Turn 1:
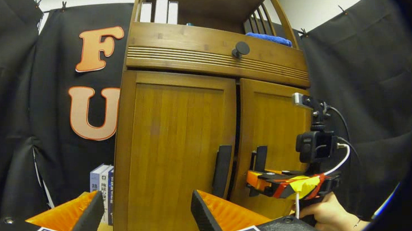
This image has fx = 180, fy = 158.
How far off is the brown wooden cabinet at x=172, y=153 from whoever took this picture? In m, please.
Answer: 0.393 metres.
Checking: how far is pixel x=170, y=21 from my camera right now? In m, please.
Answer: 0.498 metres.
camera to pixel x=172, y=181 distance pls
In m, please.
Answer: 0.389 metres.
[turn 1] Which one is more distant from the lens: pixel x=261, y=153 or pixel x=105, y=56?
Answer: Pixel x=105, y=56.
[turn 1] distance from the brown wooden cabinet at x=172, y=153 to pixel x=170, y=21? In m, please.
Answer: 0.459 metres.
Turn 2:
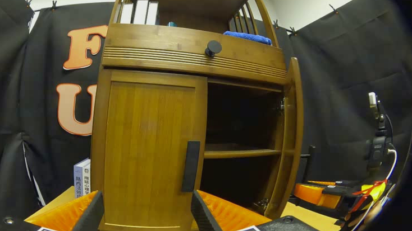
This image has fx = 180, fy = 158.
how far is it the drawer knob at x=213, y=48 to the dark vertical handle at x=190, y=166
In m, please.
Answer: 0.337 metres.
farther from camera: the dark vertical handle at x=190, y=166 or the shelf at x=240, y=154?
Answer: The shelf.
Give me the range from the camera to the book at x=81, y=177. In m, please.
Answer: 0.508 metres.
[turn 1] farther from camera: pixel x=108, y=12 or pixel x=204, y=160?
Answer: Pixel x=108, y=12.
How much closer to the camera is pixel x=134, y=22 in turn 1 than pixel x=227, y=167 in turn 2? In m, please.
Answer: 0.401 metres.
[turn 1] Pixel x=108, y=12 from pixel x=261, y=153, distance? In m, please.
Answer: 1.166 metres.
